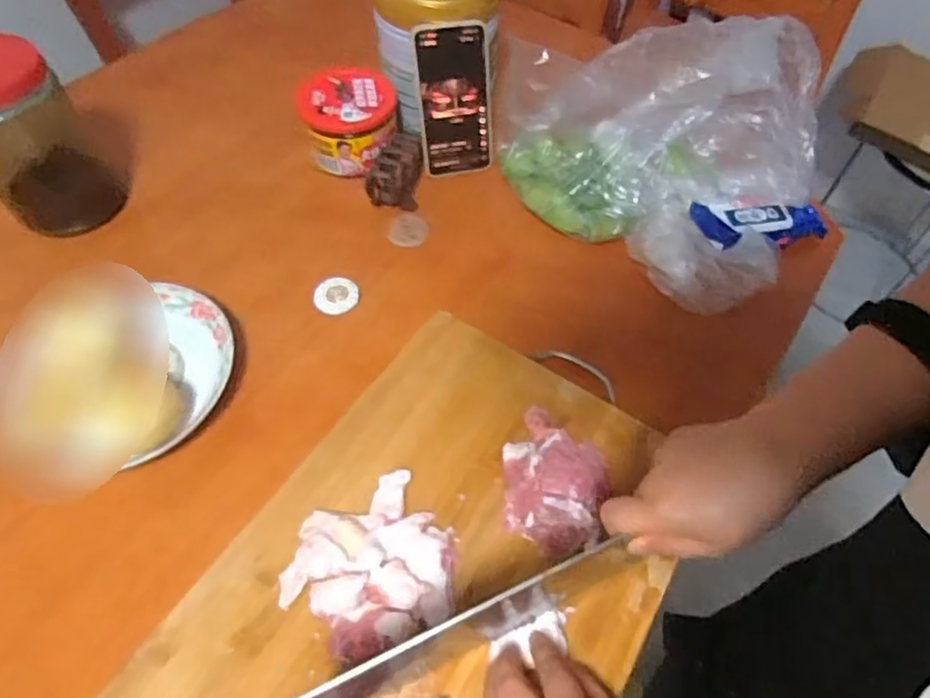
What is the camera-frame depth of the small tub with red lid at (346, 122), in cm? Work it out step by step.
Edges: (346, 67), (346, 178)
Physical size across the line of sight ≈ 12.3 cm
Apparent size = 178 - 67 = 111 px
Focal length ≈ 620 px
Depth = focal length · physical size / apparent size = 620 · 12.3 / 111 = 68.7 cm
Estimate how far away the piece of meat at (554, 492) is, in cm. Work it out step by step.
Edges: (544, 411), (545, 556)
Physical size across the line of sight ≈ 11.3 cm
Apparent size = √((545 - 544)² + (556 - 411)²) = 145 px
Depth = focal length · physical size / apparent size = 620 · 11.3 / 145 = 48.3 cm
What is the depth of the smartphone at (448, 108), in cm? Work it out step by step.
Edges: (449, 24), (463, 172)
Physical size across the line of sight ≈ 15.8 cm
Apparent size = √((463 - 449)² + (172 - 24)²) = 149 px
Depth = focal length · physical size / apparent size = 620 · 15.8 / 149 = 65.7 cm
